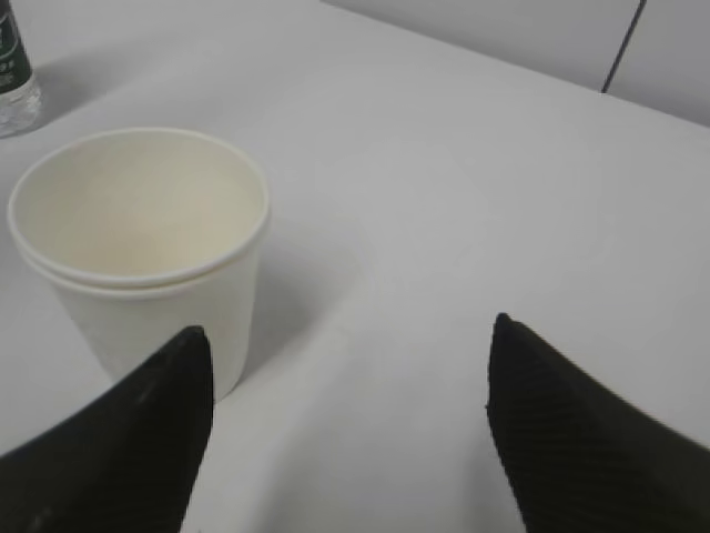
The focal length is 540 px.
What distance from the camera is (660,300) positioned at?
0.28 m

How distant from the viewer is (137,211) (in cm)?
19.1

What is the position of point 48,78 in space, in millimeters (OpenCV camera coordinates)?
(-208, -113, 369)

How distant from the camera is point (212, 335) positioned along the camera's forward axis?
174 mm

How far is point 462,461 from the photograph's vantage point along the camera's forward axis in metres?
0.20

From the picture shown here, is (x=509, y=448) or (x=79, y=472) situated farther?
(x=509, y=448)

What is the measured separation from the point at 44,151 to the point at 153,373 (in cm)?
27.2

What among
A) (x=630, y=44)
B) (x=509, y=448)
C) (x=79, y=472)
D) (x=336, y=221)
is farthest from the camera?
(x=630, y=44)

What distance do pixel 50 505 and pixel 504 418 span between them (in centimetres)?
8.2

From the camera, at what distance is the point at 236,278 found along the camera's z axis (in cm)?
16.4

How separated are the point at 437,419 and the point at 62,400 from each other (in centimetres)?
14.2

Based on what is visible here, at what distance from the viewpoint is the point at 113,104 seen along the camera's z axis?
1.165ft

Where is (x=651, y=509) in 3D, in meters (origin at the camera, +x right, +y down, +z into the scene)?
(0.035, 0.031, 0.065)

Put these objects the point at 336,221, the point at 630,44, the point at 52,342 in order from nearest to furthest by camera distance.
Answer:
the point at 52,342 < the point at 336,221 < the point at 630,44

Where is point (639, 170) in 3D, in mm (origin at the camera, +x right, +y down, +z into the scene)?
(188, -51, 367)

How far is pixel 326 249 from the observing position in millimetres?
279

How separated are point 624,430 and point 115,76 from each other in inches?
15.53

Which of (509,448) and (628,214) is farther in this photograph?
(628,214)

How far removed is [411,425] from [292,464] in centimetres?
4.7

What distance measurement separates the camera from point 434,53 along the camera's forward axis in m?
0.47

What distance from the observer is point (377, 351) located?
0.23 metres

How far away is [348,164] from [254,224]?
0.559 feet

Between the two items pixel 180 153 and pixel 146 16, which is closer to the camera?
pixel 180 153
